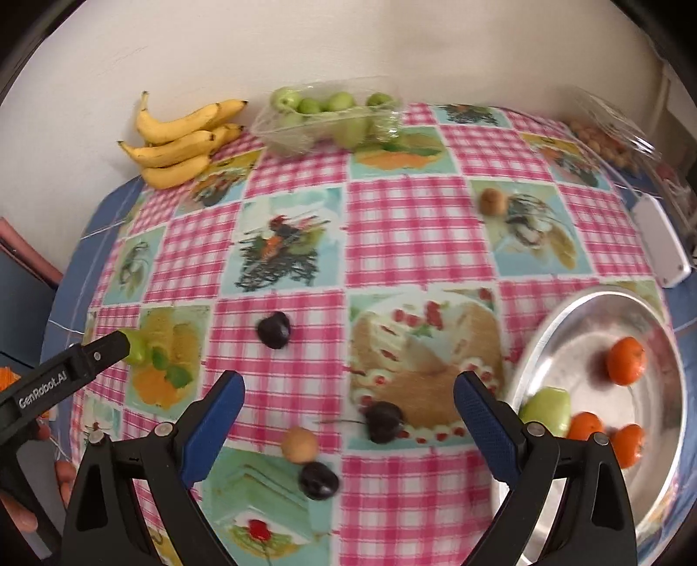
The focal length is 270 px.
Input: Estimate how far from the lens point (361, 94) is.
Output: 302 millimeters
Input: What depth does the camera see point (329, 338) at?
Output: 197 millimeters
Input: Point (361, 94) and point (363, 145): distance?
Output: 110 millimeters
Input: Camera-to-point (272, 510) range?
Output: 145 millimeters
